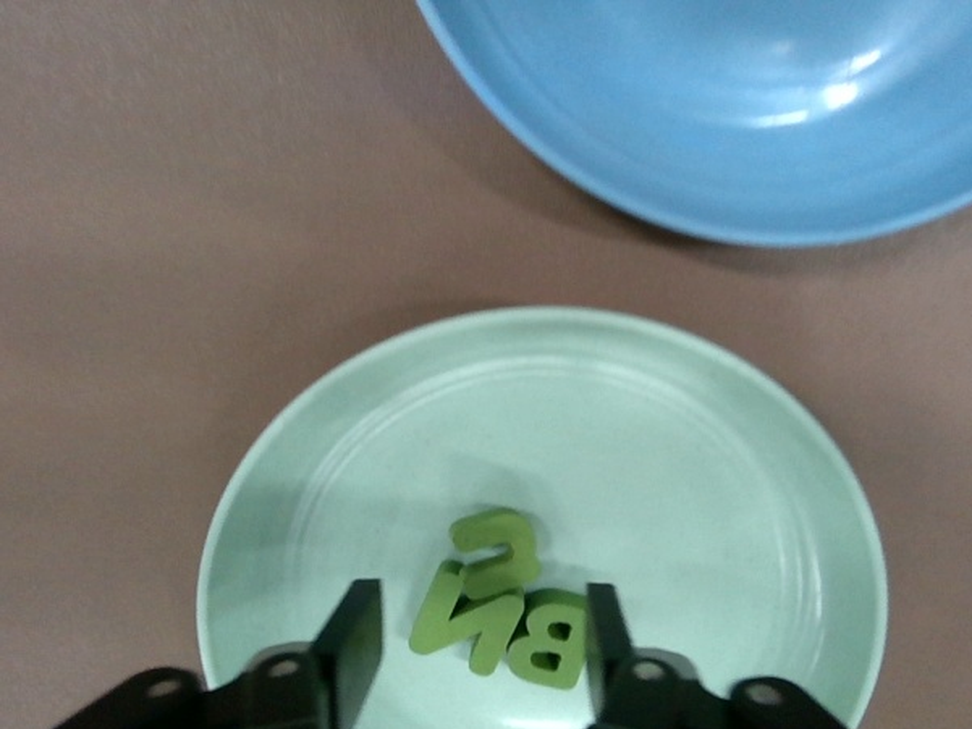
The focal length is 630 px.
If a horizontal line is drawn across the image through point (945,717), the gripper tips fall above it.
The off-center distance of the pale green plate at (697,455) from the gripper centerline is 6.2 cm right.
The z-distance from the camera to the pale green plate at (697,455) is 18.3 cm.
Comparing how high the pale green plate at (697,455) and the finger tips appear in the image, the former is higher.
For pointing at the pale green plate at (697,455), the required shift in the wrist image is up.
